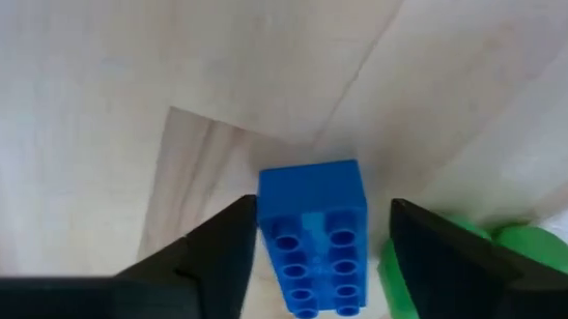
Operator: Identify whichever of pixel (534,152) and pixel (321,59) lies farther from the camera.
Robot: Pixel (534,152).
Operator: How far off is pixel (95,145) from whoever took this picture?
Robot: Approximately 4.1in.
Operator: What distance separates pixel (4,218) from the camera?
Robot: Approximately 5.0in.
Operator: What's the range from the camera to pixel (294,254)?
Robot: Approximately 4.0in.
